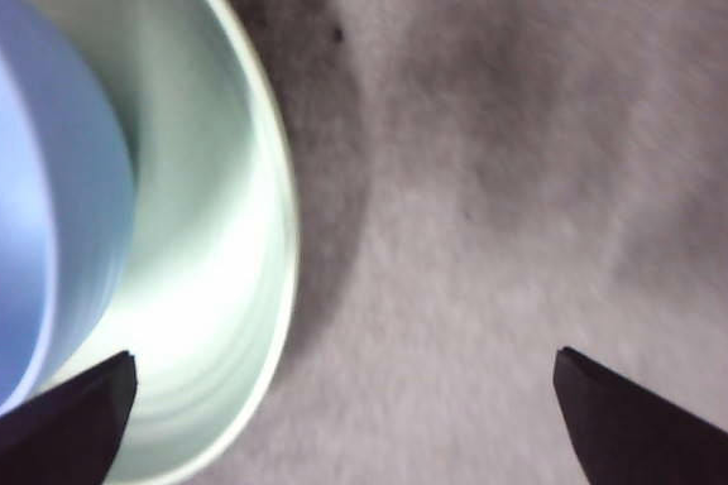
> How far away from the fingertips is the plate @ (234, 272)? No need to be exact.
3 inches
